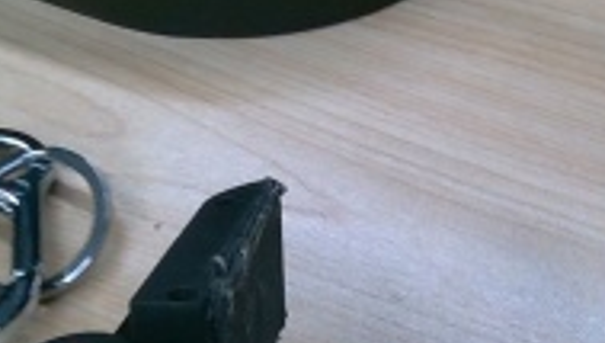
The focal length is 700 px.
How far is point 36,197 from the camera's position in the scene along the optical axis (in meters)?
0.14

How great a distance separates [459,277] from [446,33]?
6.3 centimetres

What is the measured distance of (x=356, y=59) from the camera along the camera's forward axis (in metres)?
0.16

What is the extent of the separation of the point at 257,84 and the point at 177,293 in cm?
9.0

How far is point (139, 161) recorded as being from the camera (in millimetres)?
147

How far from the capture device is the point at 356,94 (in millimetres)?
153

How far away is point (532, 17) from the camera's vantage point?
163mm

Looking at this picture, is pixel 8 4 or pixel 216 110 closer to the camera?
pixel 216 110

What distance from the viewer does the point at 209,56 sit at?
16.2 centimetres

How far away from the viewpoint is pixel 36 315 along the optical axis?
129 millimetres

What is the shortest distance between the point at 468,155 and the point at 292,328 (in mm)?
51

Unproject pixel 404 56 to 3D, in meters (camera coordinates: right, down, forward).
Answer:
(0.024, -0.026, 0.159)

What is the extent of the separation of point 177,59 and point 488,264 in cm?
8.3

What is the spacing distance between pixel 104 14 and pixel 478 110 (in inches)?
3.45

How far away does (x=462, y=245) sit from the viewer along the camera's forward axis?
0.13m

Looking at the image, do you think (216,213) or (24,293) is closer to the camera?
(216,213)

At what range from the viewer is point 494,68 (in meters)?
0.15

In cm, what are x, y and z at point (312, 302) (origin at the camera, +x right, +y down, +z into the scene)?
(0.2, 2.4, 12.7)

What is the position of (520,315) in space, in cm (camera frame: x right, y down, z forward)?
(4.0, 2.6, 12.2)

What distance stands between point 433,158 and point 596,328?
4.7 centimetres

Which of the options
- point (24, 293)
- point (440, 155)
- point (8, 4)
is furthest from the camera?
point (8, 4)

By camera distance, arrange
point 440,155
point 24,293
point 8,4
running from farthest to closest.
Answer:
point 8,4
point 440,155
point 24,293

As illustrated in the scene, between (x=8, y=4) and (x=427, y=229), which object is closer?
(x=427, y=229)
